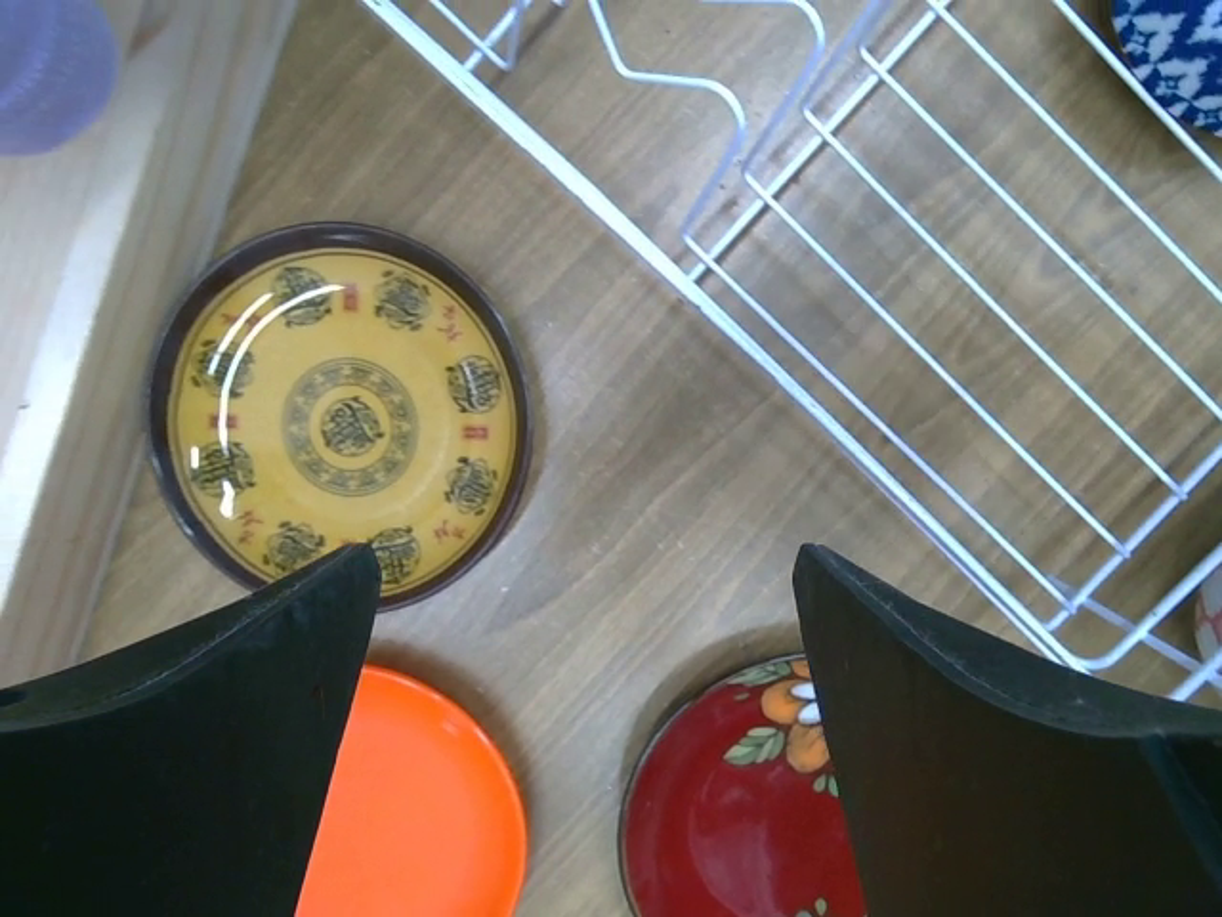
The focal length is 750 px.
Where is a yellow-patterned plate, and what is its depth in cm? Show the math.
Pixel: (337, 392)
Edge pixels: (151, 381), (527, 440)
Apparent span = √((527 - 151)² + (440 - 381)²) = 381 px
Real span ≈ 14.7 cm
Depth = focal length · real span / apparent span = 750 · 14.7 / 381 = 28.9 cm
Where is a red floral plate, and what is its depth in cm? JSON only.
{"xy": [732, 826], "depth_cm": 31.2}
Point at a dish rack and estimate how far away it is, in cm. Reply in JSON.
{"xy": [1072, 562], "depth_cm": 30.5}
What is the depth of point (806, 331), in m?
0.298
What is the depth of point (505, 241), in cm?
29.6
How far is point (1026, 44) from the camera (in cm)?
28.6
